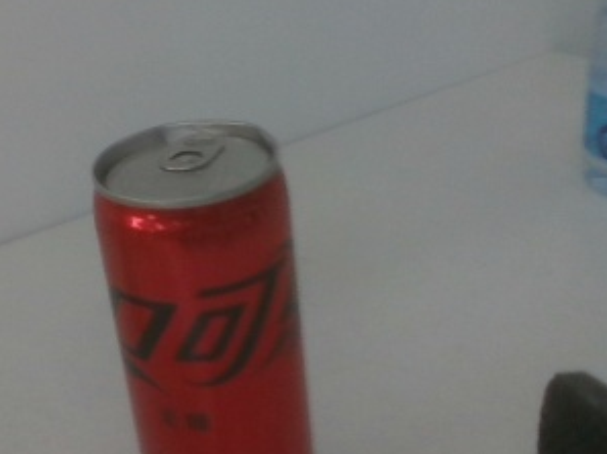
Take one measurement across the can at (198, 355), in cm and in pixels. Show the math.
Physical span ≈ 5.2 cm
Edges: (122, 363), (301, 346)
Span in the image = sqrt((301 - 122)^2 + (363 - 346)^2) = 180 px
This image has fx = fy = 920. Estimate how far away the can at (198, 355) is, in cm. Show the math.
Depth = focal length * physical span / span in the image = 920 * 5.2 / 180 = 26.6 cm
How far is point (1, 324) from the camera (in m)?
0.471
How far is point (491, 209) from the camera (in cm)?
53.8
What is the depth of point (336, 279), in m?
0.483
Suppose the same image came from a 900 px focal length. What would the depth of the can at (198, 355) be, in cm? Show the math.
Depth = focal length * physical span / span in the image = 900 * 5.2 / 180 = 26.0 cm
